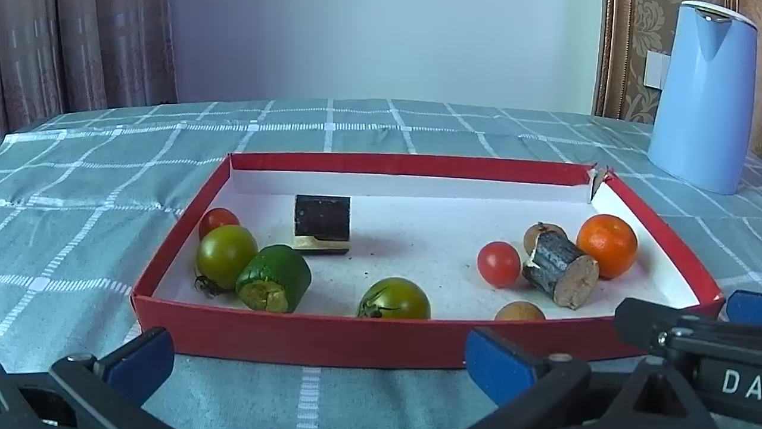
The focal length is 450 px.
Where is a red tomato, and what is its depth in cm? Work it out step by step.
Location: (500, 263)
Edges: (498, 241), (498, 287)
Size in the image = 287 - 241 = 46 px
Actual size ≈ 2.6 cm
Depth = focal length * actual size / size in the image = 450 * 2.6 / 46 = 25.4 cm
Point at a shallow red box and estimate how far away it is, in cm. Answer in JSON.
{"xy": [447, 207], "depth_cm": 33.1}
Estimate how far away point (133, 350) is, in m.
0.110
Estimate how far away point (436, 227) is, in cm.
30.5
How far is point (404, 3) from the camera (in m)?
1.038
